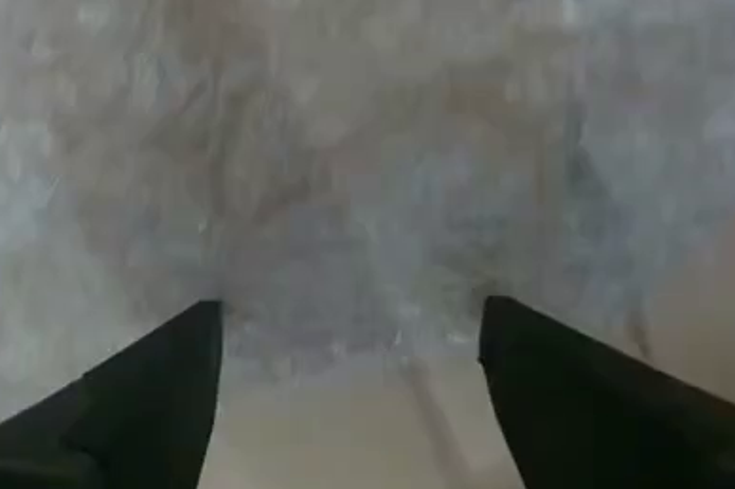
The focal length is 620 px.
In this camera frame, the fingers aim at the bubble wrap sheet @ [338, 99] once they move up.
